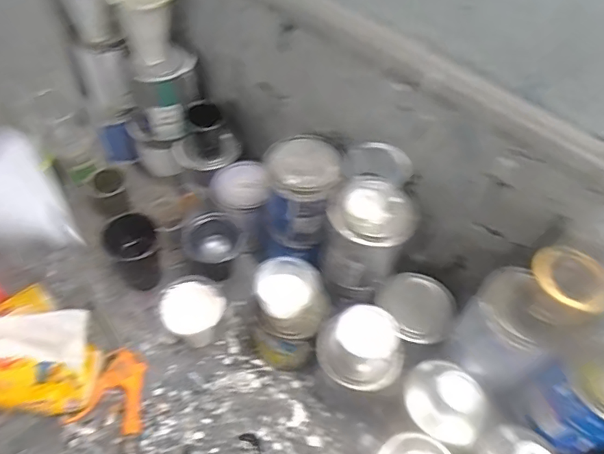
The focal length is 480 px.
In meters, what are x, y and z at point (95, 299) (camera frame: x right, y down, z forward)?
(-0.346, 0.121, 0.804)

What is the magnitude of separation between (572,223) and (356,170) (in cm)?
25.5

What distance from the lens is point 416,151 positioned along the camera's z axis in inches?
24.17

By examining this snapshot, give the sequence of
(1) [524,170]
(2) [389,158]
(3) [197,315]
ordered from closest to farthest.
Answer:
(1) [524,170], (2) [389,158], (3) [197,315]

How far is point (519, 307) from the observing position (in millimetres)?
536

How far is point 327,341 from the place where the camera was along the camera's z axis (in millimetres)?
662

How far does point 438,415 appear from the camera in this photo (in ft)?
1.984

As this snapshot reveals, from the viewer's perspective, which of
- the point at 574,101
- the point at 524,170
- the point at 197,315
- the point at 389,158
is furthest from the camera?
the point at 197,315

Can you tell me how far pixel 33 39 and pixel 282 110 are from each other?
42.7 centimetres

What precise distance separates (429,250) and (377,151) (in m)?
0.225

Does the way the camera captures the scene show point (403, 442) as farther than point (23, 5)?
No

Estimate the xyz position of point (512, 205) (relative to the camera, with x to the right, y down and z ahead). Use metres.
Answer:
(0.253, -0.026, 0.575)

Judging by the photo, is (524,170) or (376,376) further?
(376,376)

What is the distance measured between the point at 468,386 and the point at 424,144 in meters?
0.301

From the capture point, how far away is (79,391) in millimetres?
695

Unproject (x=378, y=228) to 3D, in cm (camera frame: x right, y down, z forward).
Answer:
(9.9, 0.2, 62.4)

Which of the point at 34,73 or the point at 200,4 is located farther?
the point at 34,73

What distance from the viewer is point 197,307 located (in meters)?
0.701

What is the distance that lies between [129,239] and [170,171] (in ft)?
0.613

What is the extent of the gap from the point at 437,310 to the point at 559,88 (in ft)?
1.161

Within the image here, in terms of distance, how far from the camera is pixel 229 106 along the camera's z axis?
830 millimetres

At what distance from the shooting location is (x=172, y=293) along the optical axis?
0.717 meters

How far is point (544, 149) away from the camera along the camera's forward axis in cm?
47.1
